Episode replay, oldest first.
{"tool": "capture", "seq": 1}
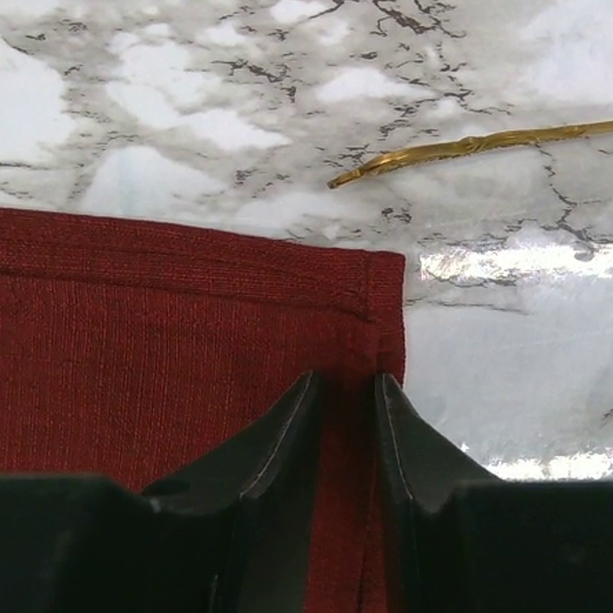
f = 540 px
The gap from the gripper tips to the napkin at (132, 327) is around 62 mm.
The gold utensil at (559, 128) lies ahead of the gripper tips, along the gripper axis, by 55 mm.
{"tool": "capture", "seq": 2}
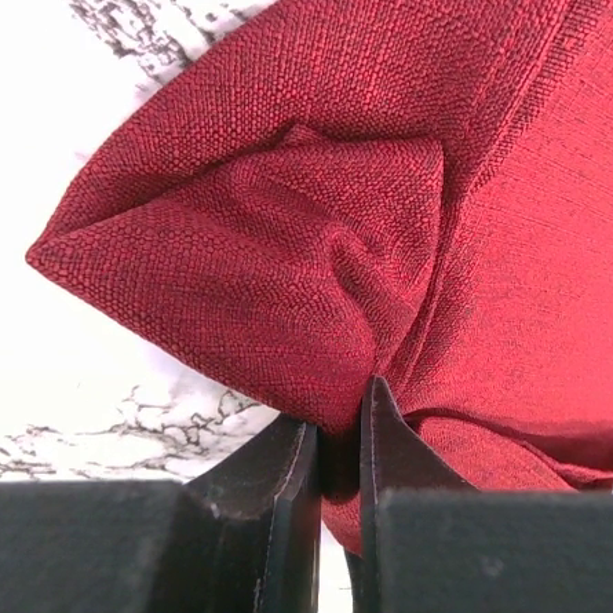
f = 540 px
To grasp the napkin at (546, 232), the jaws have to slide right.
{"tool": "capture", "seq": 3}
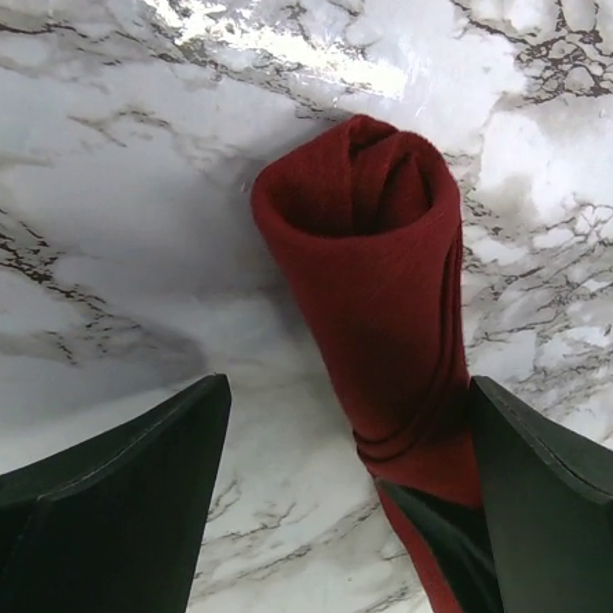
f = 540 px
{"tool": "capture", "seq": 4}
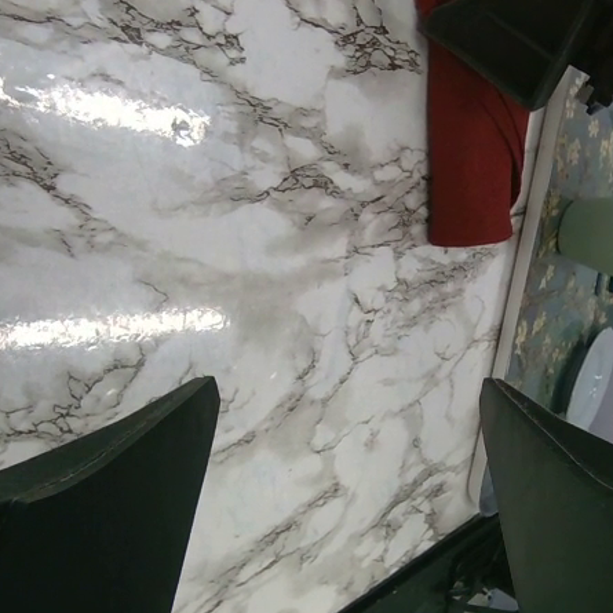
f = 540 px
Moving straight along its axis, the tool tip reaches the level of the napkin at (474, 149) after 193 mm.
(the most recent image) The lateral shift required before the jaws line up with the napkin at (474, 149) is 67 mm to the right.
